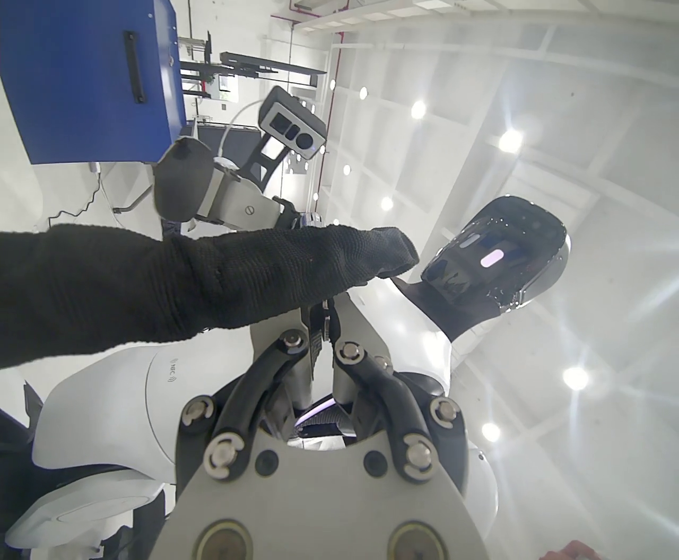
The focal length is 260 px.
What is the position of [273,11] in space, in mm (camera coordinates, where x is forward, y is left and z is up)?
(5130, 1115, 5980)

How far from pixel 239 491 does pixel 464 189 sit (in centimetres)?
515.5

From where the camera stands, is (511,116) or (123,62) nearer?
(123,62)

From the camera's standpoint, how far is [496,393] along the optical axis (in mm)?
3575

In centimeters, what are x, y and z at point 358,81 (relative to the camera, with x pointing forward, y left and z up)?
(570.3, -80.2, 472.3)

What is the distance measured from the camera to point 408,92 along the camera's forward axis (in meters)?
4.681

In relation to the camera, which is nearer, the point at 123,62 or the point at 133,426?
the point at 133,426

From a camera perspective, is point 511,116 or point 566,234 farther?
point 511,116

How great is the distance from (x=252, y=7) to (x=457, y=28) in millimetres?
4251

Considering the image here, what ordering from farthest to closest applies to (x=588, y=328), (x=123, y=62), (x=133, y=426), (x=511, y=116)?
1. (x=511, y=116)
2. (x=588, y=328)
3. (x=123, y=62)
4. (x=133, y=426)

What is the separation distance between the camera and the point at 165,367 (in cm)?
37.4

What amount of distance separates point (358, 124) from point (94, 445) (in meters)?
6.943

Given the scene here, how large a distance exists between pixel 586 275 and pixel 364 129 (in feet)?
16.656

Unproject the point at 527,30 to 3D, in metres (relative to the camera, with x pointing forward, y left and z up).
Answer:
(2.990, -2.723, 3.413)

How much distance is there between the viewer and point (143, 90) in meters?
0.535

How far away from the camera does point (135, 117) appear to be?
1.850 ft

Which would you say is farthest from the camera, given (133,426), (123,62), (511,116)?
(511,116)

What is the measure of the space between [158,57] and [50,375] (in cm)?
129.1

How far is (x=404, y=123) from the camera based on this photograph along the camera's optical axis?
4.832m

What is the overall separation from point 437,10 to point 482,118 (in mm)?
2105

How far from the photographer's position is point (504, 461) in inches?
135.01

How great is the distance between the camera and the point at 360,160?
6033 mm

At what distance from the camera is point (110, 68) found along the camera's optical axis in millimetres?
488
